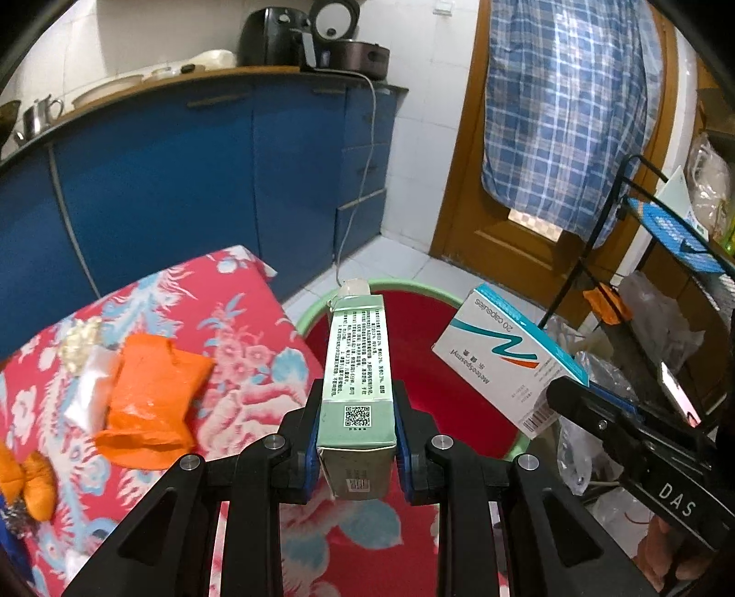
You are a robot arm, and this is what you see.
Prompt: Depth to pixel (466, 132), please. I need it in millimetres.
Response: 925 millimetres

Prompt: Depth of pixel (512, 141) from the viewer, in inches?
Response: 33.3 inches

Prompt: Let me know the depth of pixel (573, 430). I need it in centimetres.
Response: 36.4 centimetres

